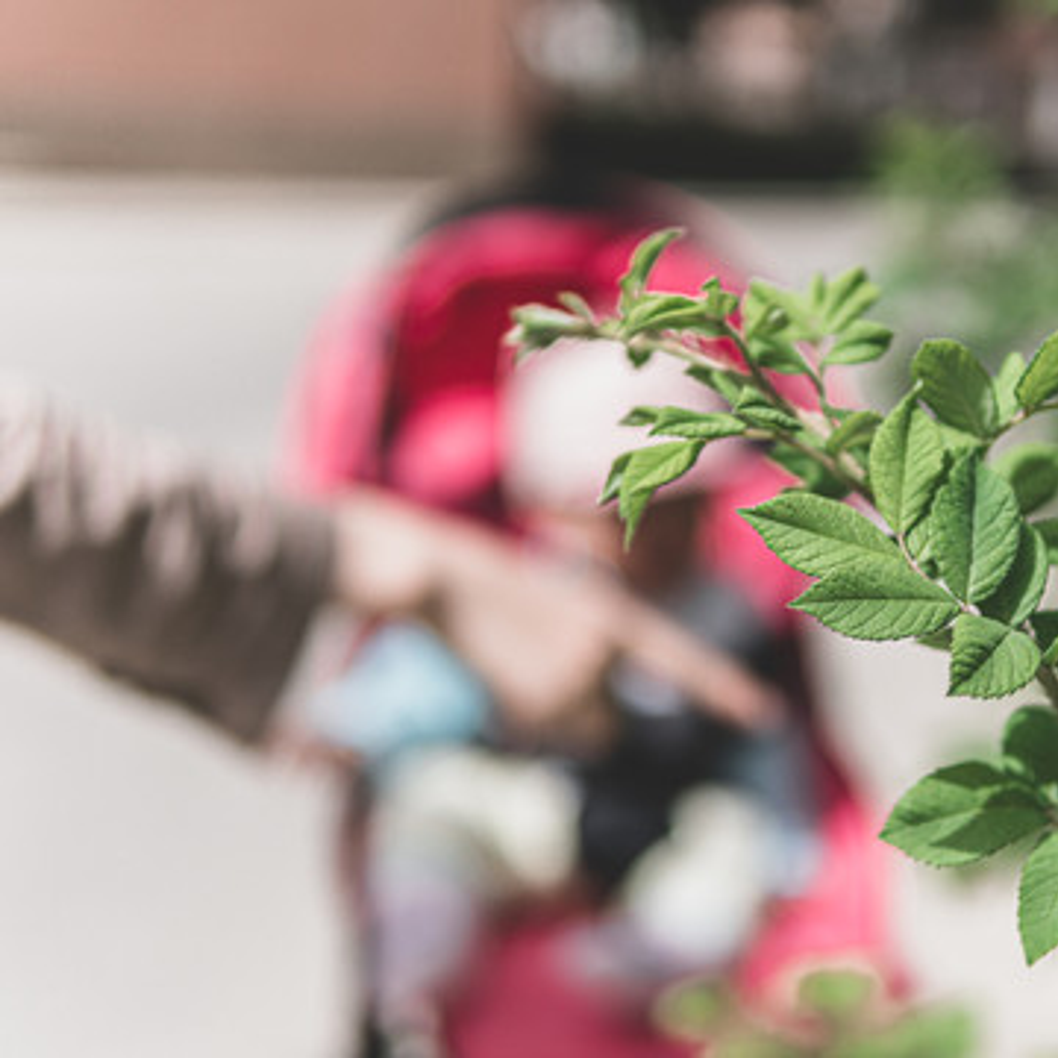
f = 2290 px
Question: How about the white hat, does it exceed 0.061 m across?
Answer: yes

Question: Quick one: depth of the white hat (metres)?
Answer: 1.57 m

